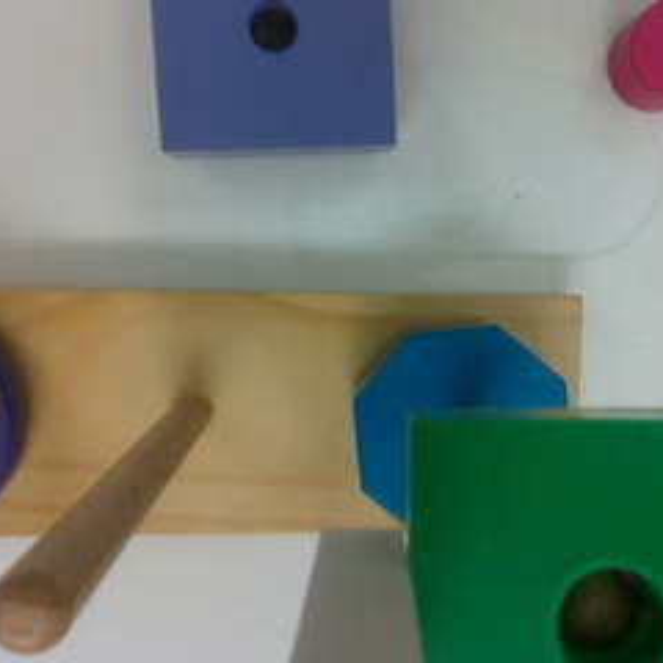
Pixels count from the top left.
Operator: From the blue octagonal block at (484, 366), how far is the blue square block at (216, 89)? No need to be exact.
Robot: Roughly 13 cm.
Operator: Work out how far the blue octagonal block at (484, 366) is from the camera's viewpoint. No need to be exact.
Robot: Roughly 27 cm.
